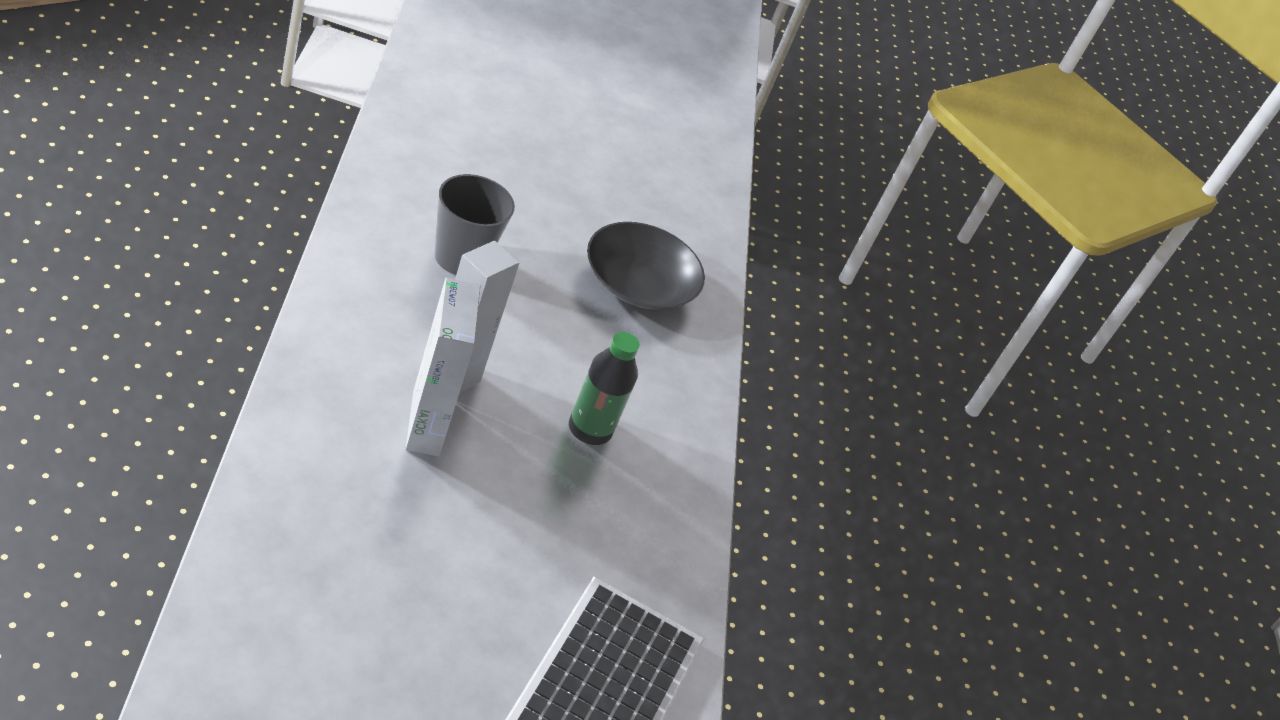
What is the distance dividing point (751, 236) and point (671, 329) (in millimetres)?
1217

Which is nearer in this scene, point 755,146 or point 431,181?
point 431,181

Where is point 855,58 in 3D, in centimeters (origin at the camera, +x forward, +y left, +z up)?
(364.0, -52.9, 74.0)

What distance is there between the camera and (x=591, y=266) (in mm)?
1824

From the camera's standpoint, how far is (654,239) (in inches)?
75.44

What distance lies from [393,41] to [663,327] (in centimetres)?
60.5

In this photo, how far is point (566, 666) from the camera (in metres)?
1.44

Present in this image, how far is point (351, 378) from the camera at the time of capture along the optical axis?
1.63 m

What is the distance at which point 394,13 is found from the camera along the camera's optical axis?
287.3 cm

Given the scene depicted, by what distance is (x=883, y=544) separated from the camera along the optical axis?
99.98 inches

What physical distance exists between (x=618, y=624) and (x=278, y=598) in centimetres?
33.4

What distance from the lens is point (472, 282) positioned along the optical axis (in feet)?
5.07

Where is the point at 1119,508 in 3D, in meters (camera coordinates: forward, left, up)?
(2.784, -0.900, -0.279)

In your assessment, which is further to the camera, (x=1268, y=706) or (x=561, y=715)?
(x=1268, y=706)

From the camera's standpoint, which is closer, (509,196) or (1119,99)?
(509,196)

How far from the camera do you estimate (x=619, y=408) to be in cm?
163.3

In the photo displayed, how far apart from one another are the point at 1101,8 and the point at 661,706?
1910 mm
